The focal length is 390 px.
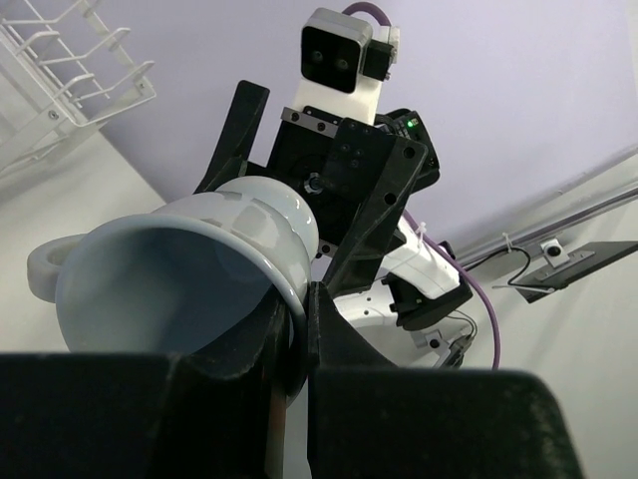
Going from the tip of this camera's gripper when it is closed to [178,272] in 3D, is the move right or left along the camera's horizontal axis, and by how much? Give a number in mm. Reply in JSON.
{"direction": "left", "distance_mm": 54}

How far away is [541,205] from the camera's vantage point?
848 millimetres

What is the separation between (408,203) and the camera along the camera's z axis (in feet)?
2.744

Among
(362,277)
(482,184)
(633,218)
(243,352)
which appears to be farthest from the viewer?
(633,218)

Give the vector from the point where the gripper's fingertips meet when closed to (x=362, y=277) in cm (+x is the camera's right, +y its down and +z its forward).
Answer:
(3.5, 0.6, 10.6)

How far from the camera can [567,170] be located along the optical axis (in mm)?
806

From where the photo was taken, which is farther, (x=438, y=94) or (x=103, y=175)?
(x=438, y=94)

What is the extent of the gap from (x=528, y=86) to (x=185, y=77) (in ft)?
2.025

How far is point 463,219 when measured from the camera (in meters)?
0.863

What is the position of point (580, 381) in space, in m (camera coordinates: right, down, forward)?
(0.839, 0.445, 1.230)

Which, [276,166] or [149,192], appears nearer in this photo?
[276,166]

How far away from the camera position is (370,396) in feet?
0.106

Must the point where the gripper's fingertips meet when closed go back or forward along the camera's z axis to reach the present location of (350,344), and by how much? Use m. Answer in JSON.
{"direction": "back", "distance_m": 0.063}

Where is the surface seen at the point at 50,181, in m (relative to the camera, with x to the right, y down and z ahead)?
(-0.389, -0.089, 0.562)

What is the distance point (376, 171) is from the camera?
0.259m

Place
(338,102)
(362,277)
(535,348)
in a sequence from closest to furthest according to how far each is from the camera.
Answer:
(362,277), (338,102), (535,348)

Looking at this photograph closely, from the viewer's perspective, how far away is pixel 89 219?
59.2 cm

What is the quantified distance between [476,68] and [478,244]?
38.3 cm

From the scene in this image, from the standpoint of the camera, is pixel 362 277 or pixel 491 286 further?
pixel 491 286

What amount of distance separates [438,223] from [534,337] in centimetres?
54.5

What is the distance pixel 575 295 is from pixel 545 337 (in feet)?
0.521

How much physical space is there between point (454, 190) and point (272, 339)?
2.625ft

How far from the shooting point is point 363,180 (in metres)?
0.263

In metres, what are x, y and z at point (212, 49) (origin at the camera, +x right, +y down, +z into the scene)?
(-0.177, -0.325, 0.654)

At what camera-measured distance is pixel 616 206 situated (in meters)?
0.773

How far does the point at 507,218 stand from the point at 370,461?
937 mm

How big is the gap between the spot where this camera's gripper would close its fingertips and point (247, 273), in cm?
4.2
